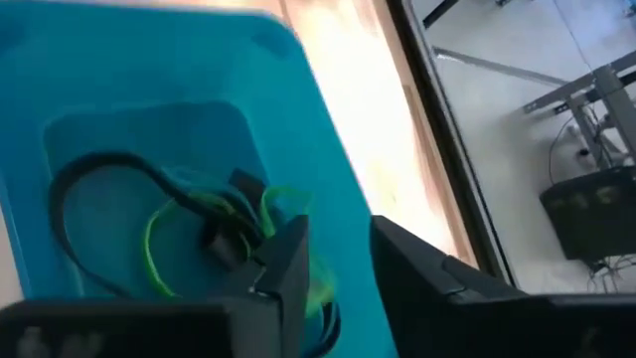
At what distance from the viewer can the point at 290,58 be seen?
0.168 m

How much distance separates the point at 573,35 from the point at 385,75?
14.554 ft

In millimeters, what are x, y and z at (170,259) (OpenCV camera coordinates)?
(-74, 41, 163)

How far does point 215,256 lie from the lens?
0.525 ft

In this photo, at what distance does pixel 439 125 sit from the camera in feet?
1.035

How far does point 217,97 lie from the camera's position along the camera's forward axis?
20.3cm

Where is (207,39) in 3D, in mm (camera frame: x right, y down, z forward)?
(-53, -67, 158)

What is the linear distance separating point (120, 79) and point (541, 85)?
11.709 ft

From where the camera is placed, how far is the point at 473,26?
2.602 meters

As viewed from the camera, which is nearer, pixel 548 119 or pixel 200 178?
pixel 200 178

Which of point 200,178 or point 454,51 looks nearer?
point 200,178

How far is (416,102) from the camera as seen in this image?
0.321 meters

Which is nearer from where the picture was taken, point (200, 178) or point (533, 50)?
point (200, 178)

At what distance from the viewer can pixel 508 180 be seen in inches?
81.45

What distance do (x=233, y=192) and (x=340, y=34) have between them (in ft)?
0.647

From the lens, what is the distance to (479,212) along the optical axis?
0.287 meters

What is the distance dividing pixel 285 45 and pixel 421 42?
0.729 ft
